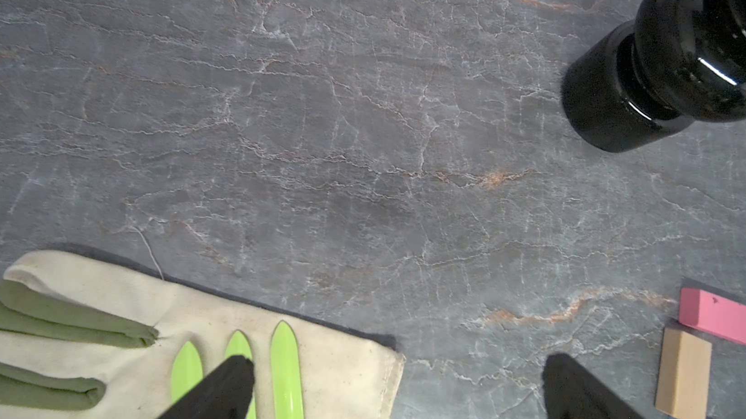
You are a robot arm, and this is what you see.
forward gap from the jaw tips along the gripper's pointing direction to the pink block at x=711, y=312 ... 116 millimeters
the tan block at x=686, y=352 from gripper fingertips ... 269 millimeters
the glove along-axis offset from the fingertips ... 56 millimeters
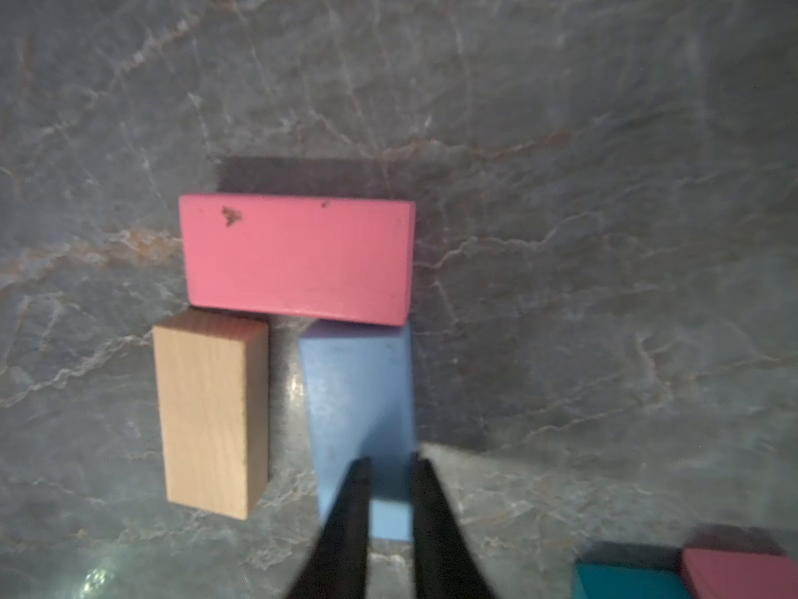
forward gap from the jaw tips along the gripper's pointing direction to the tan block at x=209, y=348 ... 17 millimeters
the pink block at x=305, y=256 from gripper fingertips ... 63 millimeters
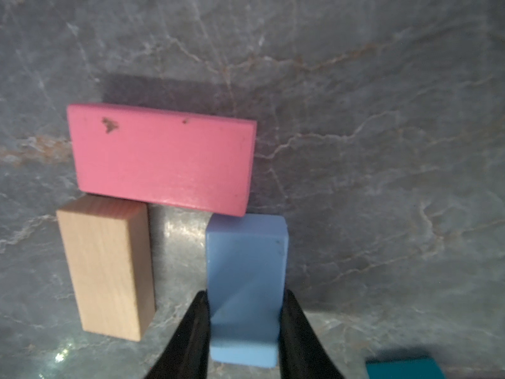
the light blue block at x=246, y=242 from gripper fingertips ... 39 millimeters
